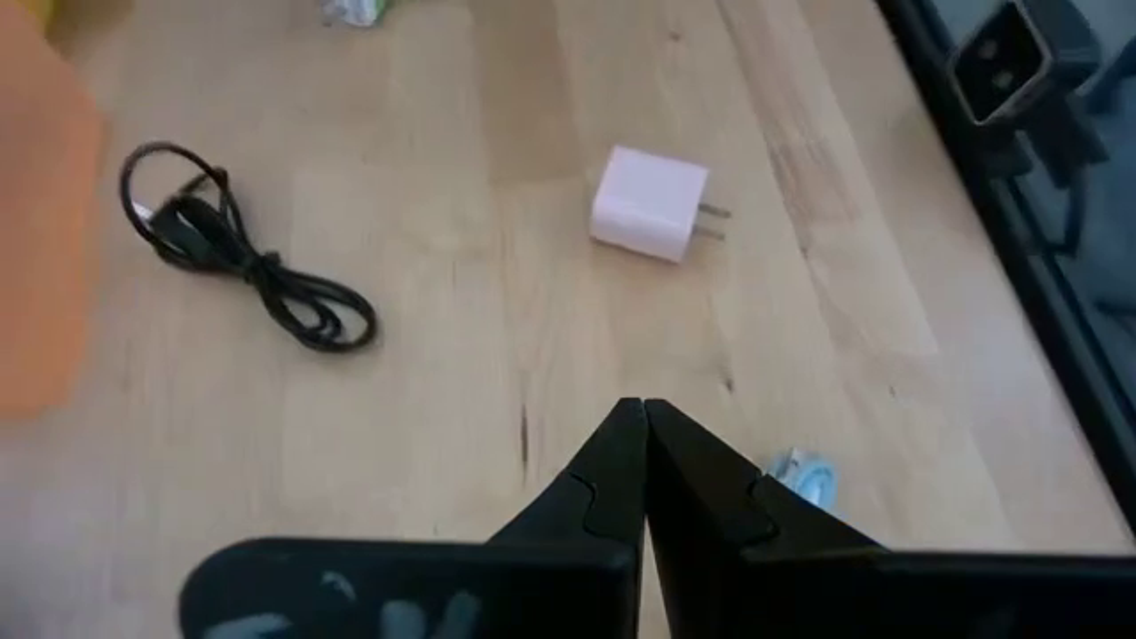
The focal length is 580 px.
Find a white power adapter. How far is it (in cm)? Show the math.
Pixel: (648, 196)
Endpoints: (647, 255), (673, 160)
Apparent span = √((673 - 647)² + (255 - 160)²) = 98 px
Real span ≈ 4.3 cm
Distance from the camera = focal length × real span / apparent span = 580 × 4.3 / 98 = 25.4 cm
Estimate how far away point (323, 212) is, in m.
0.27
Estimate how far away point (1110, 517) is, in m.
0.22
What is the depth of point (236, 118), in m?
0.29
